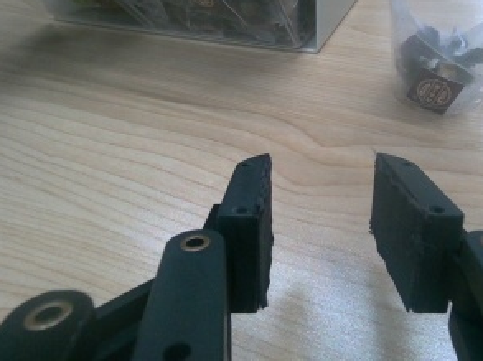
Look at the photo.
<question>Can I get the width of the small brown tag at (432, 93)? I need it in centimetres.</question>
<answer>1.9</answer>
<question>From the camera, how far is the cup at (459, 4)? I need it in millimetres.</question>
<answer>134</answer>
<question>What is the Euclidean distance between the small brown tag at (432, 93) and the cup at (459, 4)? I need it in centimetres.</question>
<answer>4.2</answer>
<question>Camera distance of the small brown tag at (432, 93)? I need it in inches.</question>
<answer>6.5</answer>
